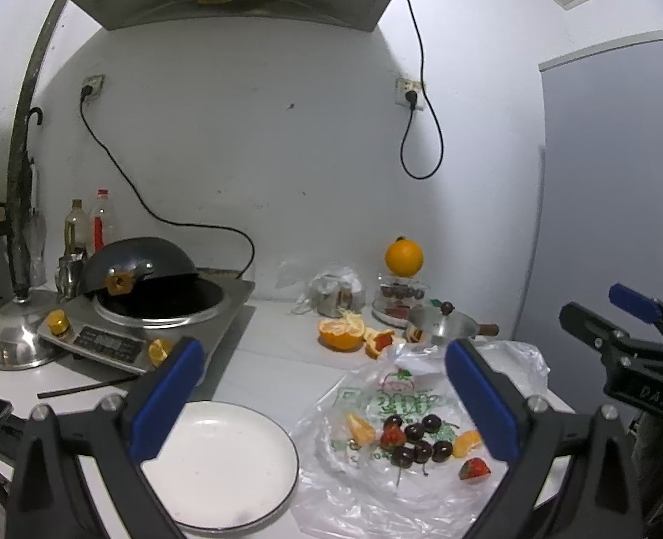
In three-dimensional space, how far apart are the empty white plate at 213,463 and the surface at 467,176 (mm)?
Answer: 933 mm or so.
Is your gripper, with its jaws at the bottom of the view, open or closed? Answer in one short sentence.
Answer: Your gripper is open.
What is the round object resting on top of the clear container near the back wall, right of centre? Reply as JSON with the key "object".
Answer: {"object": "orange"}
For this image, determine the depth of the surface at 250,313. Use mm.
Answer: I'd estimate 706 mm.
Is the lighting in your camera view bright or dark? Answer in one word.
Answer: Bright
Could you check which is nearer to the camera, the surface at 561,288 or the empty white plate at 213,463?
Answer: I'd say the empty white plate at 213,463.
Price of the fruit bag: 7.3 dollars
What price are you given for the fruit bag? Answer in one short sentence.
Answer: The fruit bag costs 7.3 dollars.
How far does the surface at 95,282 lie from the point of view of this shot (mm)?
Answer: Roughly 432 mm.
